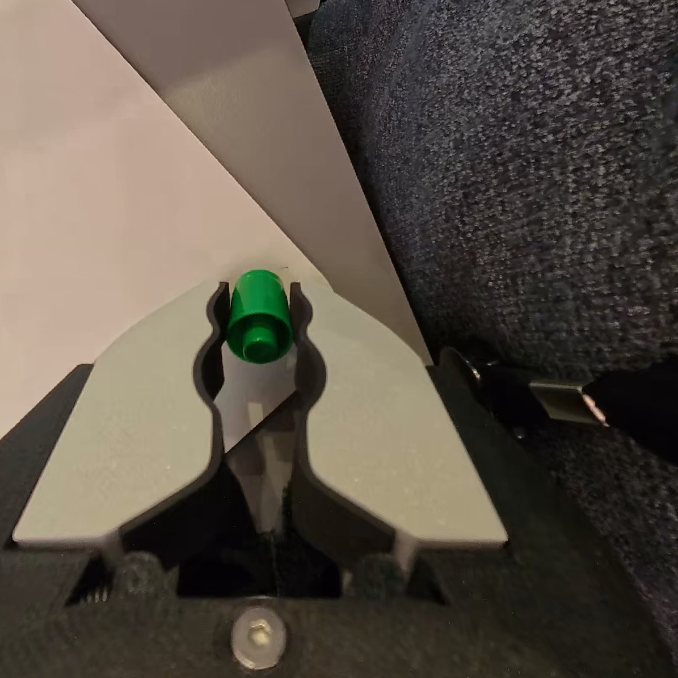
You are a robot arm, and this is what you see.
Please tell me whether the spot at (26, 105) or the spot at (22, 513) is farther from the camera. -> the spot at (26, 105)
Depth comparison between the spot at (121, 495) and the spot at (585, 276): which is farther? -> the spot at (585, 276)
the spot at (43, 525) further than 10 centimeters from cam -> no
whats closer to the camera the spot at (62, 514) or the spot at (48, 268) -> the spot at (62, 514)
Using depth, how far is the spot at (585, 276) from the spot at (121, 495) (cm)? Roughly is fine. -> roughly 9 centimeters
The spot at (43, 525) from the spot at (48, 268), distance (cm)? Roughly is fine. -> roughly 10 centimeters
